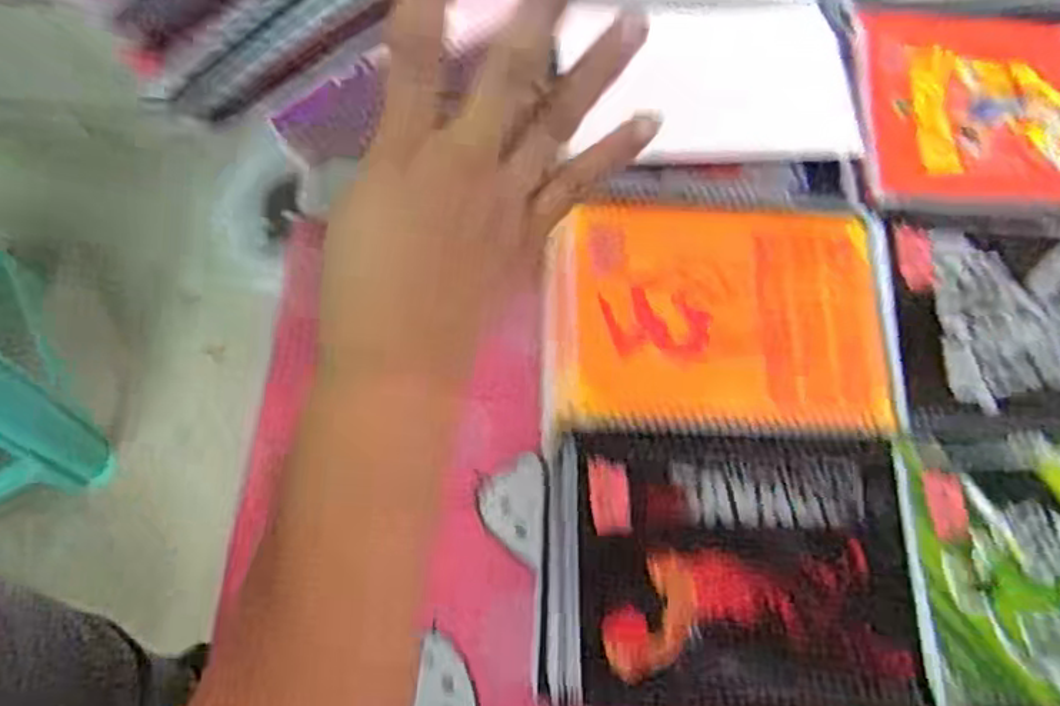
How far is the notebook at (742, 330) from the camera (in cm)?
55.4
